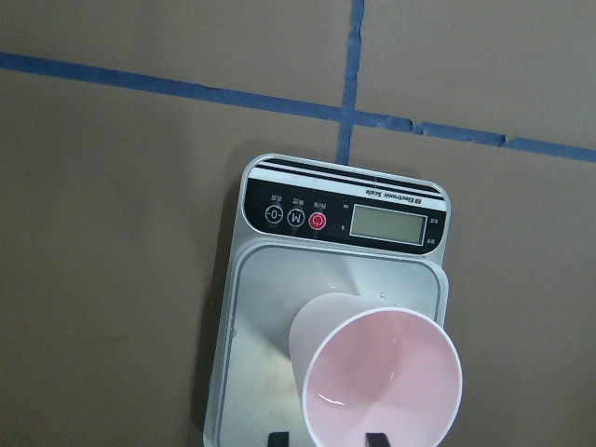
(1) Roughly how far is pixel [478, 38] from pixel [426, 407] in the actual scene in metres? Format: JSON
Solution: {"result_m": 0.263}
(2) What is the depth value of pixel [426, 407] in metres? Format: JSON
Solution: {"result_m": 0.220}
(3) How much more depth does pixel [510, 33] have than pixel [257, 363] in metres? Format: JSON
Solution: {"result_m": 0.056}
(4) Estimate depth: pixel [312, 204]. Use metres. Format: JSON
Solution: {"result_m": 0.287}
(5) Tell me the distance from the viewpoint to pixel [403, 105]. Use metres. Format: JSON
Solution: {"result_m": 0.314}
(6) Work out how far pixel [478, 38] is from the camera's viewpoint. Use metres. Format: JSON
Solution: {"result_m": 0.323}
